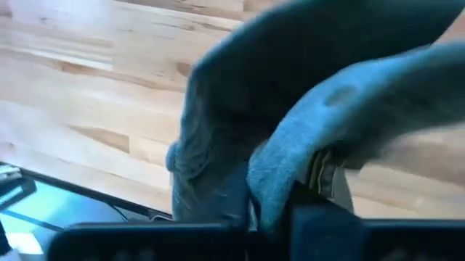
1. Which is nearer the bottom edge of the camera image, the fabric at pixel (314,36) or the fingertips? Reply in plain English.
The fingertips are closer to the bottom edge than the fabric at pixel (314,36).
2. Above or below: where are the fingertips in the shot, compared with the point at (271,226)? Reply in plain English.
In the shot, the fingertips are above the point at (271,226).
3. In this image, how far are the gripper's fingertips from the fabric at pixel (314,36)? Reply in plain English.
Measured at the fingertips, my distance to the fabric at pixel (314,36) is 0.063 metres.
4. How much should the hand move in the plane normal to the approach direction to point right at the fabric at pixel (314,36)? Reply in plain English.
To line the gripper up with the fabric at pixel (314,36) in its own frame, it should move 0.021 metres to the right and 0.059 metres up.
